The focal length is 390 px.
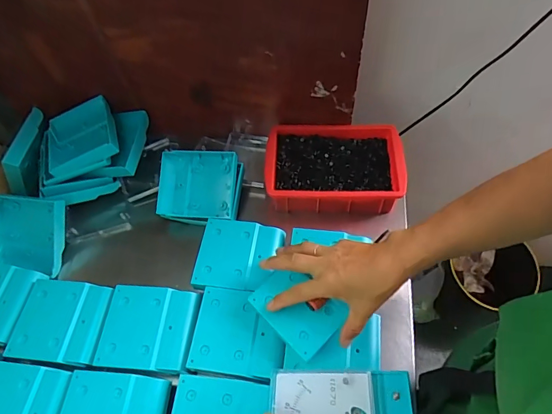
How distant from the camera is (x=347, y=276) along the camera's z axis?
418 mm

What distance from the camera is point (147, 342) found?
48.0 centimetres

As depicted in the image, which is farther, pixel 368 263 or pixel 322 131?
pixel 322 131

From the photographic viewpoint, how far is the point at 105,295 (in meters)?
0.521

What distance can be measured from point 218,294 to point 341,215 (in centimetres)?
23.1

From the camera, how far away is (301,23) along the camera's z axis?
1.543ft

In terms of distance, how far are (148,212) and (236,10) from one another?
0.340m

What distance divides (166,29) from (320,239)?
341mm

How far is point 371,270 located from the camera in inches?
16.24

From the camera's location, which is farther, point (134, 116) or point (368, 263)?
point (134, 116)

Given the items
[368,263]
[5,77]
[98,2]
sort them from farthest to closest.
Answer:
[5,77] → [98,2] → [368,263]

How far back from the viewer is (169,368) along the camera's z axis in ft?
1.535

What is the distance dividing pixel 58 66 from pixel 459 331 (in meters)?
1.312

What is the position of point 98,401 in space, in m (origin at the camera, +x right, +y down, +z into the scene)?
(-0.205, 0.224, 0.447)

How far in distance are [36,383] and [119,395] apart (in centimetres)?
10.5

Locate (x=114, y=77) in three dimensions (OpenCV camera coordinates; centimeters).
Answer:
(-24.4, -19.6, 58.8)

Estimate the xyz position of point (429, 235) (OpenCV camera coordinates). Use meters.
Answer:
(0.159, 0.030, 0.401)

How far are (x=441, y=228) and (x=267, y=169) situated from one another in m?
0.296

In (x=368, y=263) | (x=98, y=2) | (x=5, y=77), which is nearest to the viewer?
(x=368, y=263)

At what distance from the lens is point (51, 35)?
1.745ft

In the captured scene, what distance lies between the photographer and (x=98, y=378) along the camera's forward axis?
1.510 ft

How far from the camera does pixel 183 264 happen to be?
1.934ft

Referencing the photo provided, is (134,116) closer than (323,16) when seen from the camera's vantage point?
No
